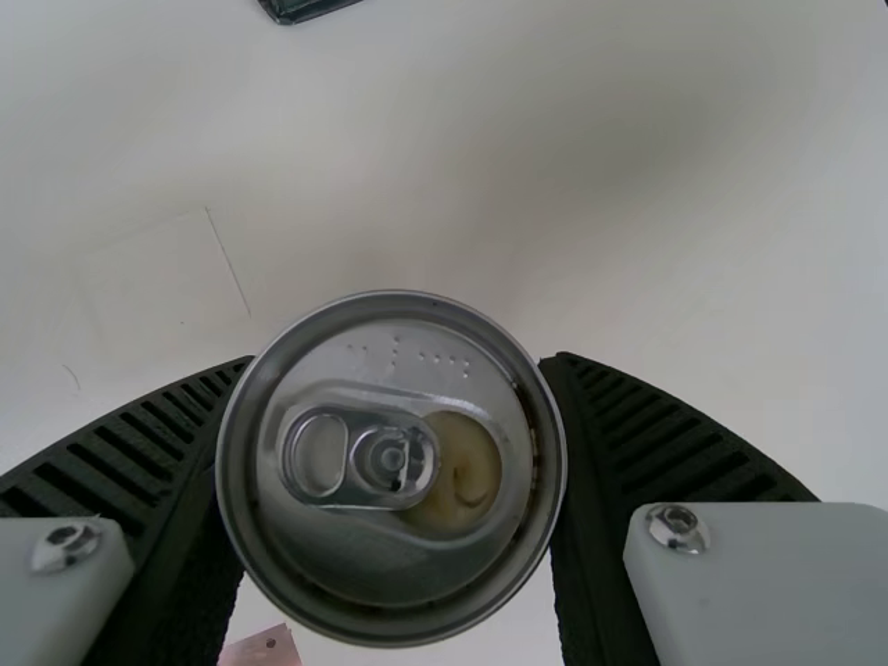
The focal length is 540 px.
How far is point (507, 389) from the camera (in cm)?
9.6
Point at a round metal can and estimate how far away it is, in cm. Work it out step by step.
Pixel: (393, 454)
Opposite edges: (313, 312), (470, 626)
Apparent span = √((470 − 313)² + (626 − 312)²) = 351 px
Physical span ≈ 5.8 cm
Depth = focal length × physical span / apparent span = 540 × 5.8 / 351 = 8.9 cm
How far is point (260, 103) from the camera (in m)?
0.233
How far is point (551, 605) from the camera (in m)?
0.223
